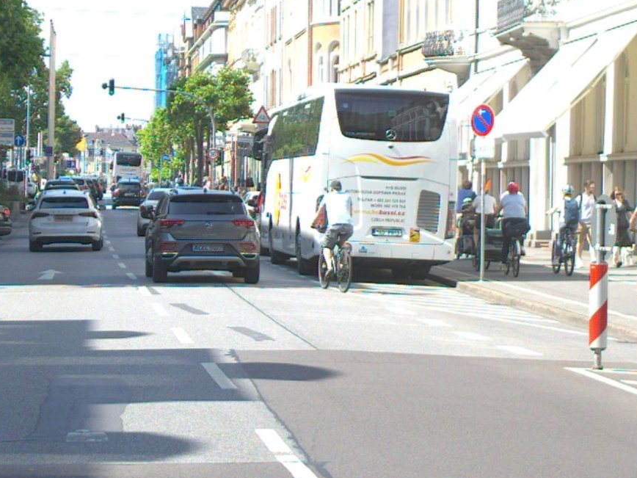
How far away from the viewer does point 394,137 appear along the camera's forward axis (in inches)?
1762

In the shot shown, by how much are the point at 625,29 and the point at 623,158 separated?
302cm

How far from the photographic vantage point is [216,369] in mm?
21752

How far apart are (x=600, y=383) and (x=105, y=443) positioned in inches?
282

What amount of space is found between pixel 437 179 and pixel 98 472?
102 feet

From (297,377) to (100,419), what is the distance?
407cm

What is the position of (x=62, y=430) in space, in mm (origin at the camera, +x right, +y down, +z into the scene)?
(-1662, 1240, 16306)

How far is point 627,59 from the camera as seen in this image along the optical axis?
5387cm

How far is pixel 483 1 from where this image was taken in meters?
80.3

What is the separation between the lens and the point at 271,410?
17889 mm

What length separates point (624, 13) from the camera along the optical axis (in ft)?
192

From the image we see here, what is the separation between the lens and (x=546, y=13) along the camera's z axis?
62.8 metres

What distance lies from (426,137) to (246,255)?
5364 mm

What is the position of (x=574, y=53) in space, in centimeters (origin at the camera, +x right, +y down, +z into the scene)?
(653, -469, 6474)

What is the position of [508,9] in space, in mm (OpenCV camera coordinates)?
(5709, -6841, 76024)

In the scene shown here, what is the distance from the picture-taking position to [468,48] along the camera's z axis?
78.0 metres

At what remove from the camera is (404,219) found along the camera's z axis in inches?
1761

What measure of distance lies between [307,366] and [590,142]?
40900 mm
